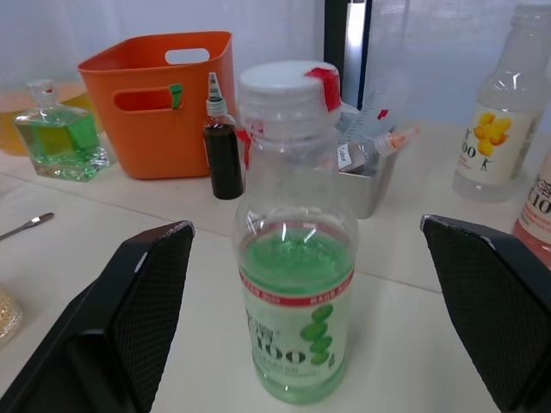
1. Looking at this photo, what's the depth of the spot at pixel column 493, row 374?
71 millimetres
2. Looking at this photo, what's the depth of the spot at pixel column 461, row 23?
601 millimetres
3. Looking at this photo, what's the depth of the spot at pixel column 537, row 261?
66 millimetres
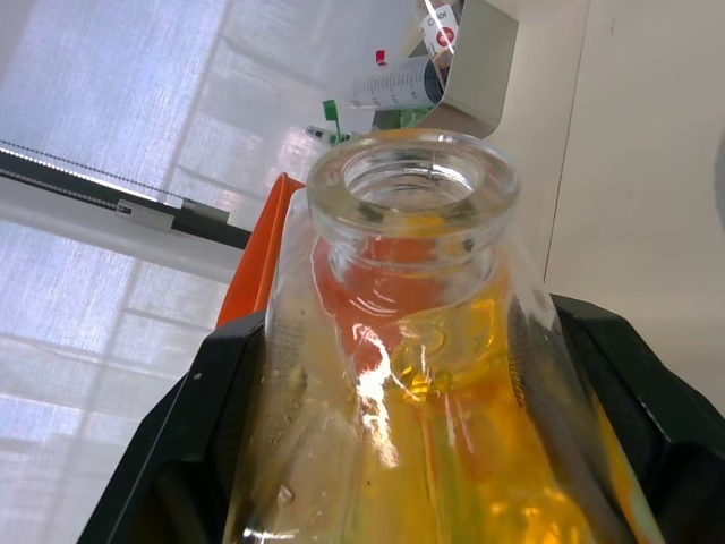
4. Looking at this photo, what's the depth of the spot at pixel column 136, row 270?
645 millimetres
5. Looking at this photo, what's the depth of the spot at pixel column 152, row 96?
680 millimetres
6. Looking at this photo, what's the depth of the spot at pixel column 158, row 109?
682 millimetres
